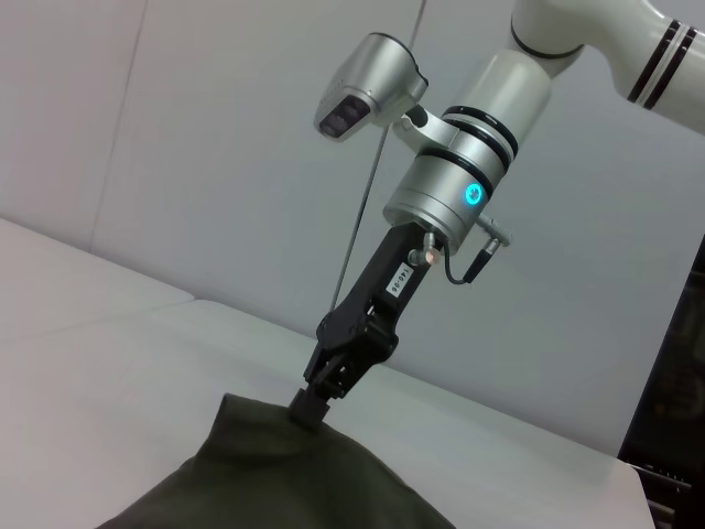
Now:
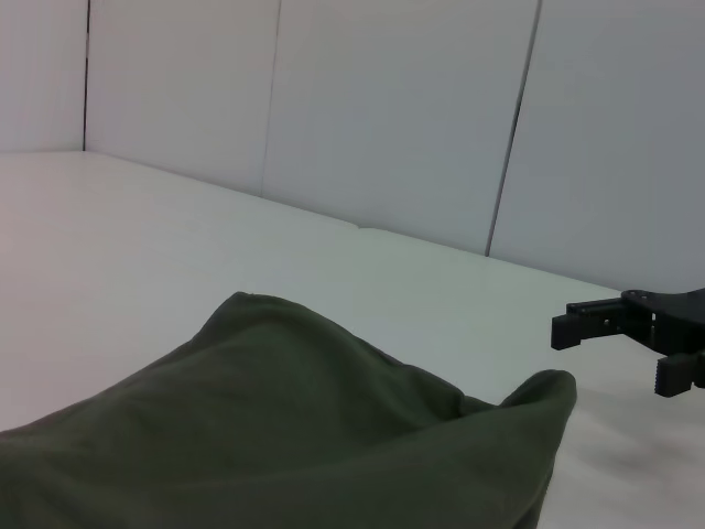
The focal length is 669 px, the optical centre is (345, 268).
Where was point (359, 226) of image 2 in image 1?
[195, 295]
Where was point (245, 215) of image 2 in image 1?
[67, 274]
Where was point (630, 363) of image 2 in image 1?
[449, 476]
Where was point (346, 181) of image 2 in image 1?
[186, 247]
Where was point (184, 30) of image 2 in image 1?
[21, 62]
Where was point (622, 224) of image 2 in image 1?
[449, 324]
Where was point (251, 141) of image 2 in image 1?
[85, 191]
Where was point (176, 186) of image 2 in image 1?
out of view
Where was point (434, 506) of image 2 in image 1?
out of view
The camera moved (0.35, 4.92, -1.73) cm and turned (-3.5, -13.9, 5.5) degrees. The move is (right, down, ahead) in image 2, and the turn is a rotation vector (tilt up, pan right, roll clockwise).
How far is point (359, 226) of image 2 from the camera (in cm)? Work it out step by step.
Same point in image 1: (195, 295)
Lens distortion: small
Corrected for the turn = (195, 295) rotated by (3.5, 13.9, -5.5) degrees = (361, 260)
Shift in y = 260 − 226 = 34 px
Pixels from centre = 260 − 268 = -8 px
Depth = (focal length × move down − pixels from centre × move ahead) ÷ shift = (669 × 4.92 − (-8) × (-1.73)) ÷ 34 = (3291.48 − 13.84) ÷ 34 = 3277.64 ÷ 34 = 96.4 cm
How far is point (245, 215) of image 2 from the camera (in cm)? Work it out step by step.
Same point in image 1: (67, 274)
Lens distortion: small
Corrected for the turn = (67, 274) rotated by (3.5, 13.9, -5.5) degrees = (243, 251)
Shift in y = 251 − 215 = 36 px
Pixels from centre = 251 − 268 = -17 px
Depth = (focal length × move down − pixels from centre × move ahead) ÷ shift = (669 × 4.92 − (-17) × (-1.73)) ÷ 36 = (3291.48 − 29.41) ÷ 36 = 3262.07 ÷ 36 = 90.6 cm
